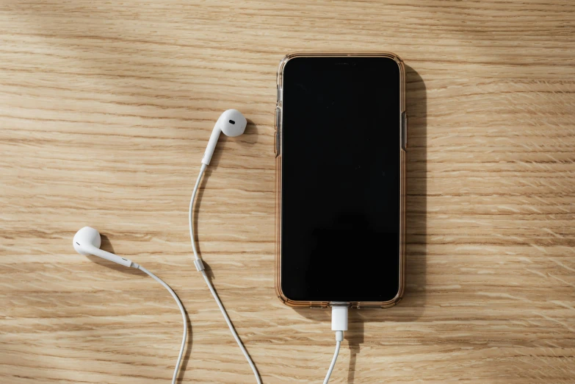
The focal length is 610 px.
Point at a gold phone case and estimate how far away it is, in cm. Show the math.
Position in the image: (402, 178)
Endpoints: (327, 306), (344, 52)
Span in pixels = √((344 − 327)² + (306 − 52)²) = 255 px
Real span ≈ 15.1 cm
Depth = focal length × real span / span in pixels = 610 × 15.1 / 255 = 36.1 cm
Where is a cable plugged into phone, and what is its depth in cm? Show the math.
Position in the image: (339, 331)
Endpoints: (327, 383), (341, 303)
Span in pixels = √((341 − 327)² + (383 − 303)²) = 81 px
Real span ≈ 4.8 cm
Depth = focal length × real span / span in pixels = 610 × 4.8 / 81 = 36.1 cm
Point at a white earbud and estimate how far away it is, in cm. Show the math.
Position in the image: (92, 246)
Endpoints: (74, 235), (136, 267)
Span in pixels = √((136 − 74)² + (267 − 235)²) = 70 px
Real span ≈ 4.2 cm
Depth = focal length × real span / span in pixels = 610 × 4.2 / 70 = 36.6 cm
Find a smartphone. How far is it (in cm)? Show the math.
Position in the image: (340, 180)
Endpoints: (340, 301), (342, 54)
Span in pixels = √((342 − 340)² + (301 − 54)²) = 247 px
Real span ≈ 14.6 cm
Depth = focal length × real span / span in pixels = 610 × 14.6 / 247 = 36.1 cm
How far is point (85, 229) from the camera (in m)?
0.363
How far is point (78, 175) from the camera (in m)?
0.371
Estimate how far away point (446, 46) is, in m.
0.368
